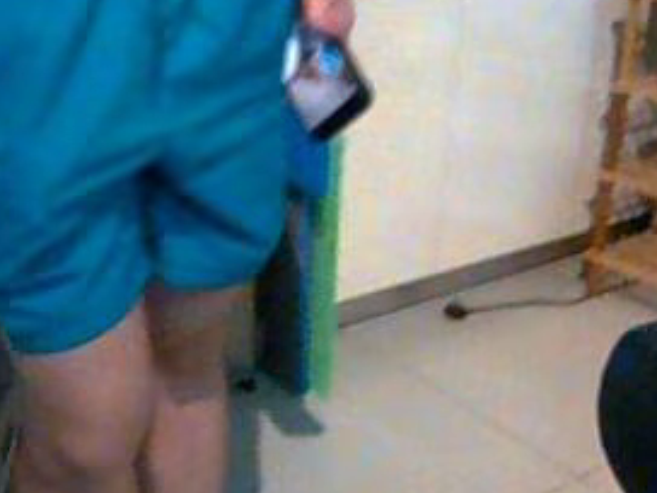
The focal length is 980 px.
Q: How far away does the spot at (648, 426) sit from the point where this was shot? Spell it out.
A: Ninety-nine millimetres
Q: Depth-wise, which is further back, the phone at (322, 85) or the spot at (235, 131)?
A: The phone at (322, 85)
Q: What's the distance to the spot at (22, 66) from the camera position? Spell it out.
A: Six hundred five millimetres
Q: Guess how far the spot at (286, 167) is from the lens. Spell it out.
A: Seven hundred eighty-six millimetres
